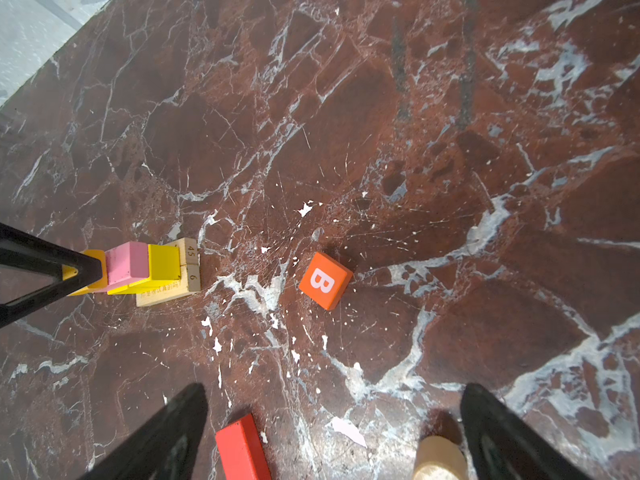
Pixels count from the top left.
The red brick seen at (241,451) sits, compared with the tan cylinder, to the left in the photo.
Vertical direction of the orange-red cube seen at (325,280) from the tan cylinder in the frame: up
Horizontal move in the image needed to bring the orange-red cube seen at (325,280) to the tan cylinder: right.
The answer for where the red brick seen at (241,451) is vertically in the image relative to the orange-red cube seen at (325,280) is down.
